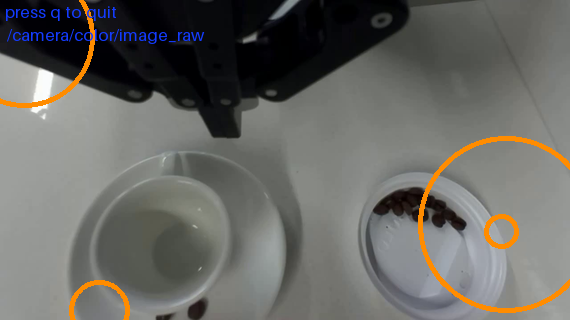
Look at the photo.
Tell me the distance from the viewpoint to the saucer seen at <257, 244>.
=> 0.191 m
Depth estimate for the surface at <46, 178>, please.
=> 0.211 m
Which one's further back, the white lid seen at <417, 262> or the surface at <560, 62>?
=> The surface at <560, 62>
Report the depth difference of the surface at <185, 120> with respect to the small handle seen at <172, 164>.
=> 0.032 m
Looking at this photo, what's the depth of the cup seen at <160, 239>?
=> 0.192 m
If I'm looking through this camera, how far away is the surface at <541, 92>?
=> 0.282 m
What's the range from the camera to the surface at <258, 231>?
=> 0.194 m
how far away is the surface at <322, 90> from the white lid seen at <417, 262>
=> 0.142 m
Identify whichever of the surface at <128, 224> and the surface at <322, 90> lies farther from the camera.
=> The surface at <322, 90>
